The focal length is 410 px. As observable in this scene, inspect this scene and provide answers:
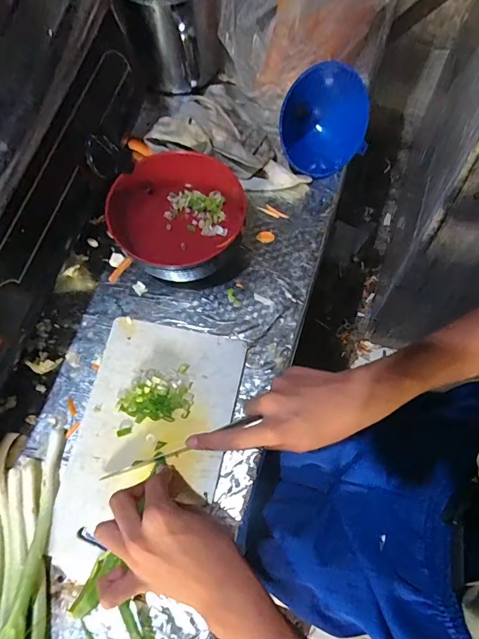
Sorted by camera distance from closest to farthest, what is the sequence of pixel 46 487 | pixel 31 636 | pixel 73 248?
pixel 31 636, pixel 46 487, pixel 73 248

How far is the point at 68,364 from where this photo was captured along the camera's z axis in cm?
46.2

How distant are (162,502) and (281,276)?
0.281 meters

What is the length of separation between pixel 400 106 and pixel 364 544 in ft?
3.740

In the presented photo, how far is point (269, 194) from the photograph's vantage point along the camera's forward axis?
54.0 cm

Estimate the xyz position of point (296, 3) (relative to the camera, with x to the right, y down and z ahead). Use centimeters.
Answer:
(7.6, -38.9, 56.6)

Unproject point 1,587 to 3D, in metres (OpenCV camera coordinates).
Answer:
(-0.213, 0.242, 0.365)

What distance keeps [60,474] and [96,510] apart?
5.4 cm

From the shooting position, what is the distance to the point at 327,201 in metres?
0.531

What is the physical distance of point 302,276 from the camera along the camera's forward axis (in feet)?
1.606

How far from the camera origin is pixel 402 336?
37.37 inches

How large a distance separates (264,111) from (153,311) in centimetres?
32.4

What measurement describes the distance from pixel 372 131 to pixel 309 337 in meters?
0.643

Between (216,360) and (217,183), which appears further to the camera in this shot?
(217,183)

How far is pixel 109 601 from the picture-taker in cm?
31.2

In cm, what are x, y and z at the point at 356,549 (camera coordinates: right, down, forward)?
(12.2, 24.1, 39.5)

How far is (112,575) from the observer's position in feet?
1.072

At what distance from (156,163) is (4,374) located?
0.917 ft

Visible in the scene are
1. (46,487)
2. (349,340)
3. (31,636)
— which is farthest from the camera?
(349,340)

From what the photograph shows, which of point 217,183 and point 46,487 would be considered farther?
point 217,183

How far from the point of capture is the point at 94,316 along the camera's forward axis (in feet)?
1.584

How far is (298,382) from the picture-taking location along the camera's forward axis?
0.373m

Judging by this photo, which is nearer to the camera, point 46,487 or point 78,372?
point 46,487
